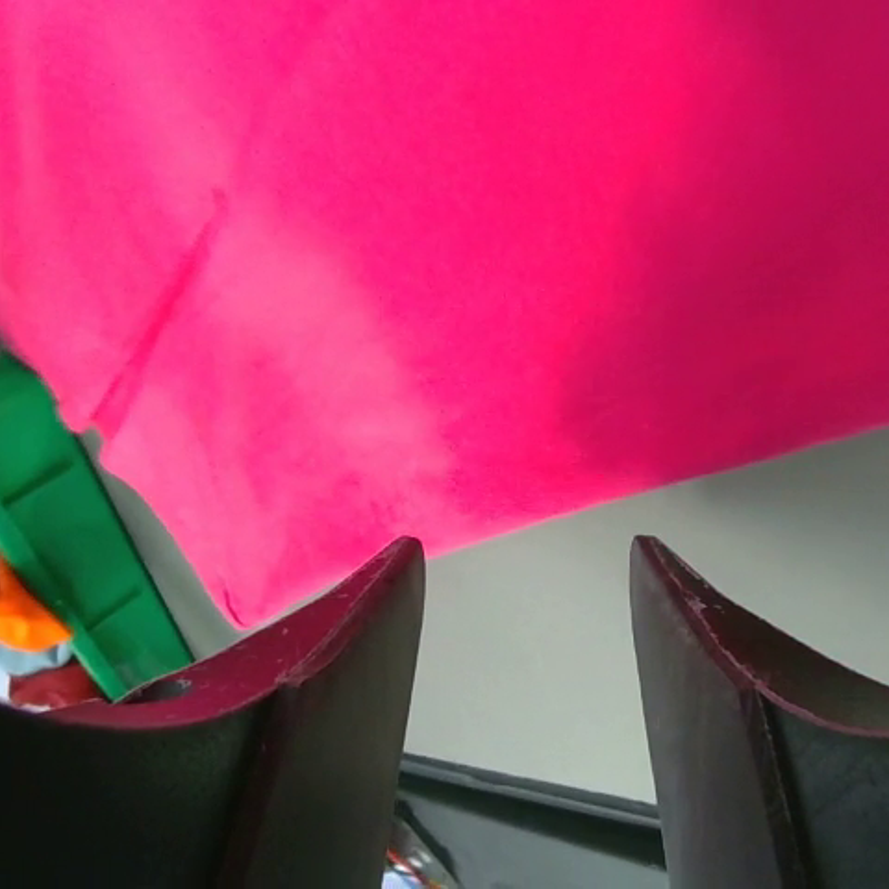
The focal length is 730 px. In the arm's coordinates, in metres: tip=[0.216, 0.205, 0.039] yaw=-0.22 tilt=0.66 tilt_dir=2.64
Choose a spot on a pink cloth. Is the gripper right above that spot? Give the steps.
Pink cloth: at (456, 273)
Spot straight below the gripper: (593, 482)
Offset right in the image ~ -0.035 m
Offset up in the image ~ 0.042 m
Image right, in the arm's axes = (cos(yaw), sin(yaw)) = (cos(-0.22), sin(-0.22)) = (0.976, -0.218)
Image up, in the arm's axes = (-sin(yaw), cos(yaw)) = (0.218, 0.976)
Move = offset right * image right + offset up * image up = -0.035 * (0.976, -0.218) + 0.042 * (0.218, 0.976) = (-0.025, 0.049) m
Goal = tip + move = (0.216, 0.205) + (-0.025, 0.049) = (0.191, 0.254) m
Length of the move = sqrt((-0.025)**2 + 0.049**2) = 0.055 m
Lined up (within 0.02 m)? 0.055 >= 0.02, so no
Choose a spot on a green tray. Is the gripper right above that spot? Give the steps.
Green tray: at (23, 473)
Spot straight below the gripper: (593, 482)
Offset right in the image ~ -0.320 m
Offset up in the image ~ -0.142 m
Image right, in the arm's axes = (cos(yaw), sin(yaw)) = (cos(-0.22), sin(-0.22)) = (0.976, -0.218)
Image up, in the arm's axes = (-sin(yaw), cos(yaw)) = (0.218, 0.976)
Move = offset right * image right + offset up * image up = -0.320 * (0.976, -0.218) + (-0.142) * (0.218, 0.976) = (-0.343, -0.069) m
Goal = tip + move = (0.216, 0.205) + (-0.343, -0.069) = (-0.127, 0.136) m
Length of the move = sqrt((-0.343)**2 + (-0.069)**2) = 0.350 m
Lined up (within 0.02 m)? 0.350 >= 0.02, so no
